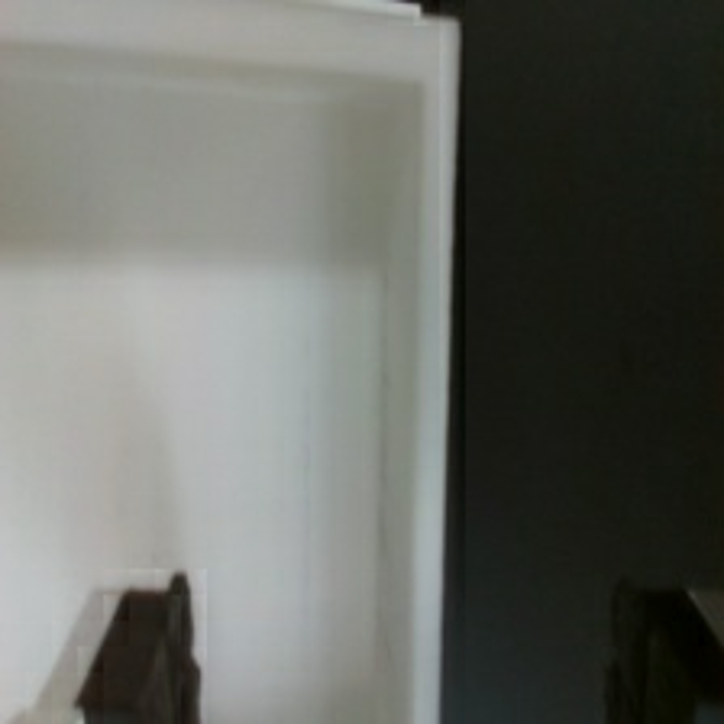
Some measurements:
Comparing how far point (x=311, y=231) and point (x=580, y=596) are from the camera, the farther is point (x=580, y=596).
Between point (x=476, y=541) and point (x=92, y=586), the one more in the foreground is point (x=92, y=586).
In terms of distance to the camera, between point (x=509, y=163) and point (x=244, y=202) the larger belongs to point (x=509, y=163).
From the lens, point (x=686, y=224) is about 20.3 cm away.
